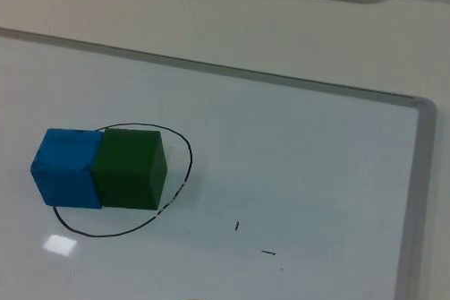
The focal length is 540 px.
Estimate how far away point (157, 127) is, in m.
0.54
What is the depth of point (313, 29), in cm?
65.0
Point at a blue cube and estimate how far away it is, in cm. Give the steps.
Pixel: (61, 167)
Edges: (65, 206), (67, 130)
Size in pixels = sqrt((67 - 65)^2 + (206 - 130)^2) = 76 px
Real size ≈ 6.5 cm
Distance = focal length * real size / size in pixels = 540 * 6.5 / 76 = 46.2 cm
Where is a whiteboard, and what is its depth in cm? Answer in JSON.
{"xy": [309, 167], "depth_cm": 49.9}
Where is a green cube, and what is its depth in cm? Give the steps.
Pixel: (129, 167)
Edges: (127, 207), (131, 130)
Size in pixels = sqrt((131 - 127)^2 + (207 - 130)^2) = 77 px
Real size ≈ 6.5 cm
Distance = focal length * real size / size in pixels = 540 * 6.5 / 77 = 45.6 cm
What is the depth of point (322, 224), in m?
0.46
